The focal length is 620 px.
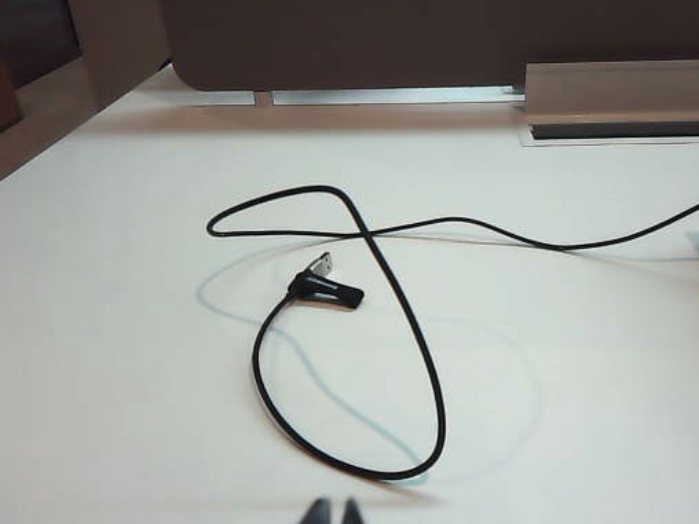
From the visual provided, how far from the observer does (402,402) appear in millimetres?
318

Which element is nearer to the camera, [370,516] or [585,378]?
[370,516]

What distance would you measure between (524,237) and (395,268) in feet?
0.345

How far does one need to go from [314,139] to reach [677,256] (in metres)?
0.385

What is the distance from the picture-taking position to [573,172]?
21.85 inches

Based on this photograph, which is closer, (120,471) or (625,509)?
(625,509)

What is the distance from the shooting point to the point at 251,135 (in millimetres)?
694

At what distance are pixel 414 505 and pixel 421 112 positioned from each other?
544 mm

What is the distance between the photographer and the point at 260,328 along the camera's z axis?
1.240 ft

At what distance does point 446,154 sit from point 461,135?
0.188 ft

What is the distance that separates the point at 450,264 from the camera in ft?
1.414

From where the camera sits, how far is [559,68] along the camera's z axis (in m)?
0.680

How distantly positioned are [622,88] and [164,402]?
23.32 inches

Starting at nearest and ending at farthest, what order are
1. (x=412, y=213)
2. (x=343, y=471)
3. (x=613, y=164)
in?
(x=343, y=471)
(x=412, y=213)
(x=613, y=164)

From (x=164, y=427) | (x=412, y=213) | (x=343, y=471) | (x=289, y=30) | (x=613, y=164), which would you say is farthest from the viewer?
(x=289, y=30)

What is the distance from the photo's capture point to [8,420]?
0.333 meters

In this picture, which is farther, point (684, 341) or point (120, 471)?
point (684, 341)

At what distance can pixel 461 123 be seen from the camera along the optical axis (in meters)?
0.690

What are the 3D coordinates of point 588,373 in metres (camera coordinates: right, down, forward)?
(0.127, 0.060, 0.325)

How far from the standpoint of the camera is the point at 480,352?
1.135 feet

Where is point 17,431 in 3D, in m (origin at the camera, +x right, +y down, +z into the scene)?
(-0.165, 0.085, 0.325)

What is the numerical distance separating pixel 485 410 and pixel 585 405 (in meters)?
0.051

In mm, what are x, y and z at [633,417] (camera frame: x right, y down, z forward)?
(139, 76, 295)
